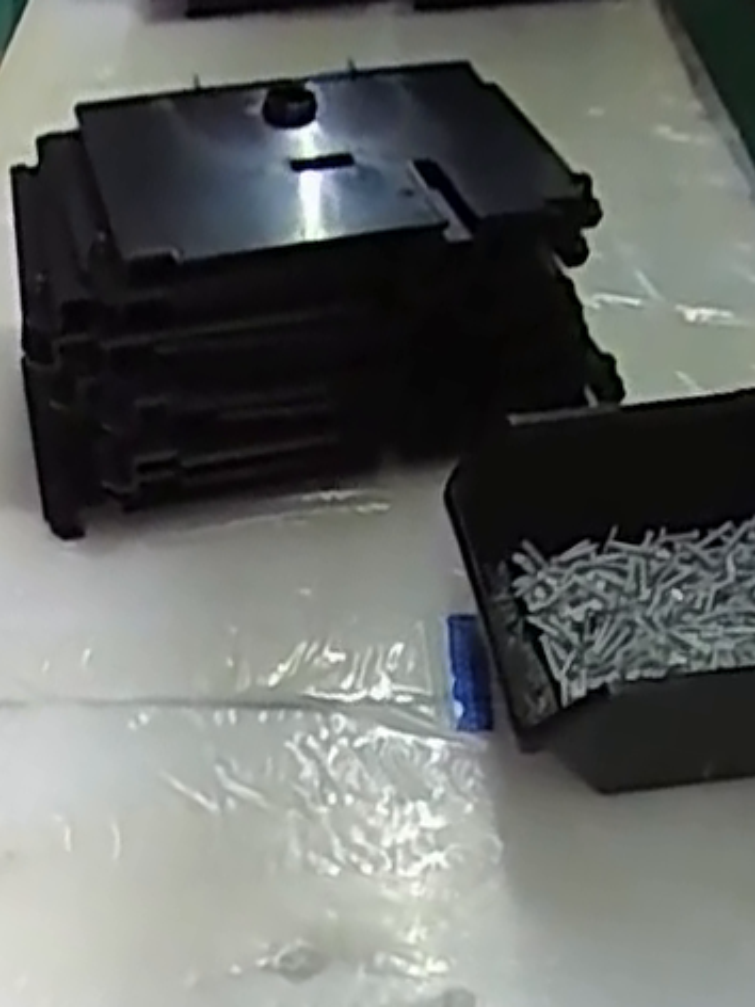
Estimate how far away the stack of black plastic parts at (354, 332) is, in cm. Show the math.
Edge pixels: (18, 293), (601, 212)
Real size ≈ 22.8 cm
Size in pixels = sqrt((601 - 18)^2 + (293 - 212)^2) = 589 px
Focal length ≈ 1430 px
Depth = focal length * real size / size in pixels = 1430 * 22.8 / 589 = 55.4 cm
